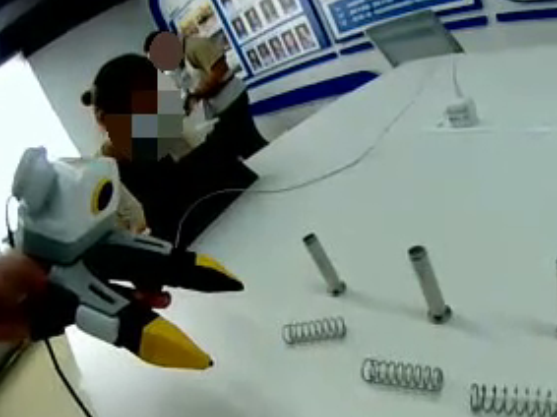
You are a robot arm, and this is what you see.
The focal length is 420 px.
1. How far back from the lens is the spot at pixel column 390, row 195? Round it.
Approximately 0.5 m.
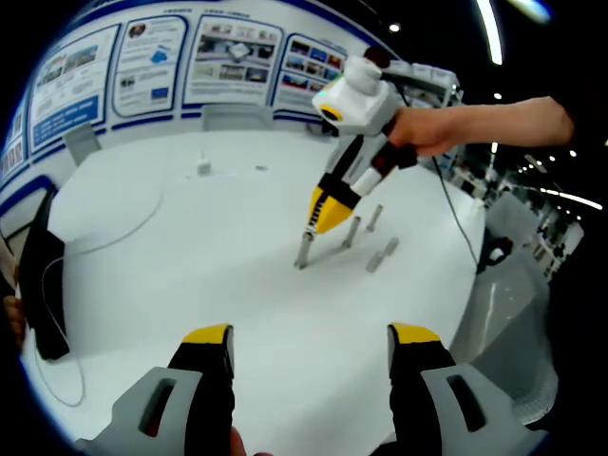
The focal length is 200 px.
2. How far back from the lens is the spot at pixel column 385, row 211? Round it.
Approximately 0.5 m.
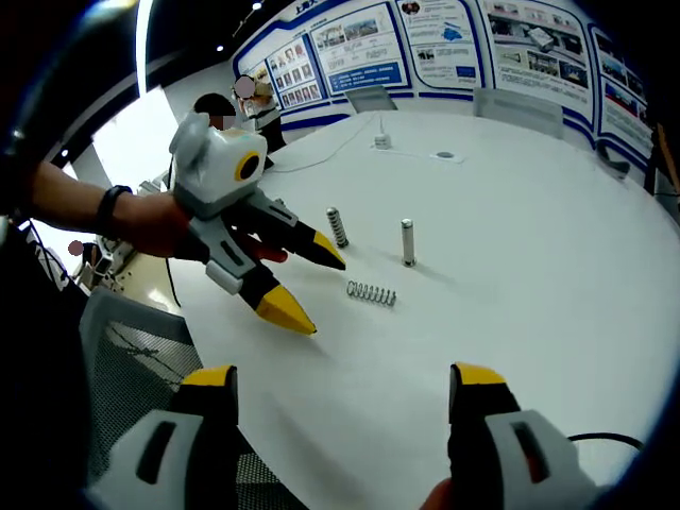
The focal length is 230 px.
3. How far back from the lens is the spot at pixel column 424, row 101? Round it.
Approximately 1.7 m.
